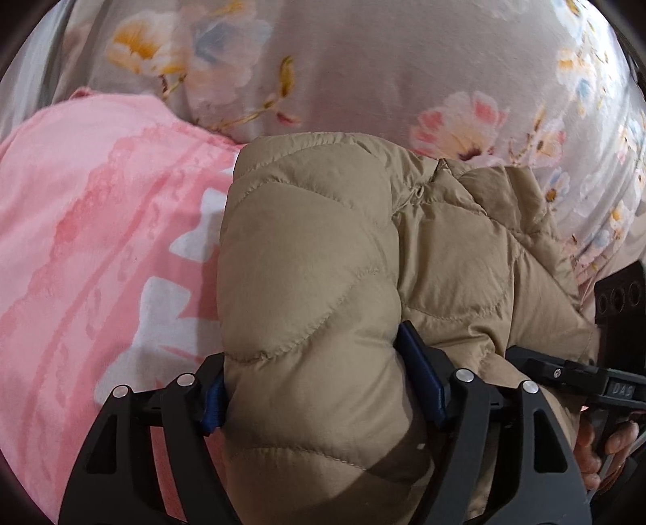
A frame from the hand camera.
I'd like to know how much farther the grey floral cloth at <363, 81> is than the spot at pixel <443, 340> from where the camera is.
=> about 17.6 cm
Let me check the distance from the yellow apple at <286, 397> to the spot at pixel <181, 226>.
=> No yellow apple in view, so I can't say.
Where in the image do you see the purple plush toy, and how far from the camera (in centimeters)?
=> The camera can't see the purple plush toy from here.
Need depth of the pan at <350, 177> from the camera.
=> I'd need a view that shows the pan, and this one doesn't.
